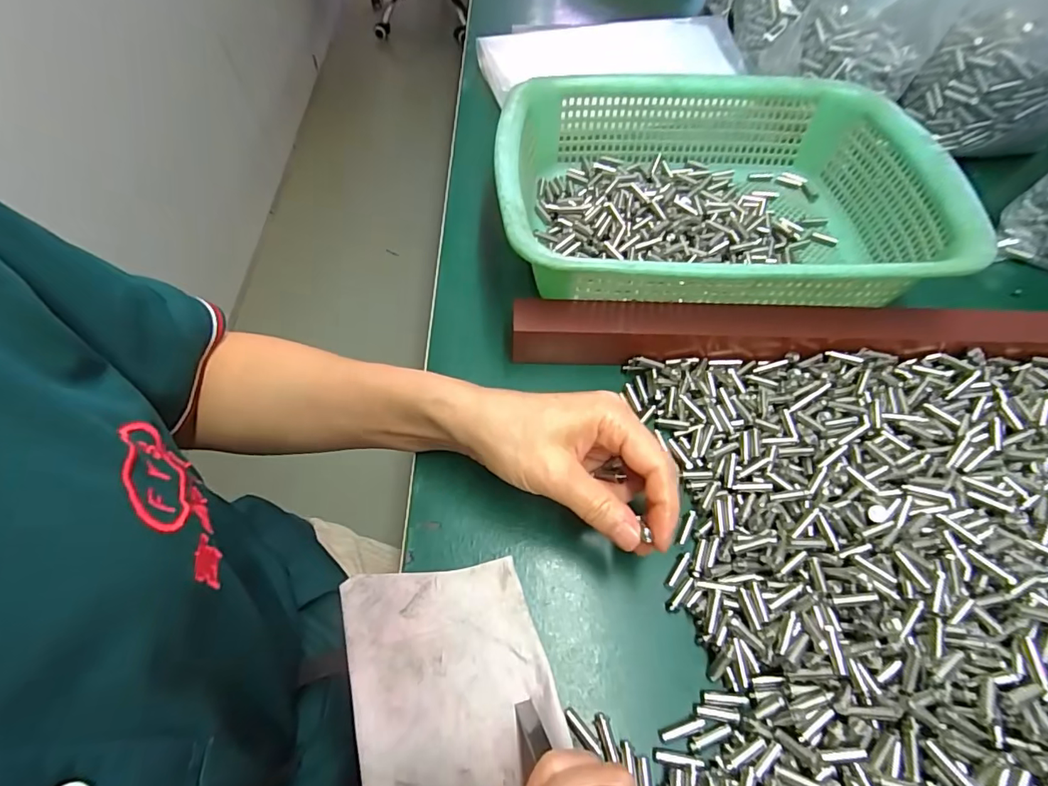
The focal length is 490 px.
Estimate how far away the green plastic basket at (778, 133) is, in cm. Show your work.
Endpoints: (495, 189), (974, 189)
True size: about 34.7 cm
Size in the image = 974 - 495 = 479 px
Distance = focal length * true size / size in the image = 490 * 34.7 / 479 = 35.5 cm
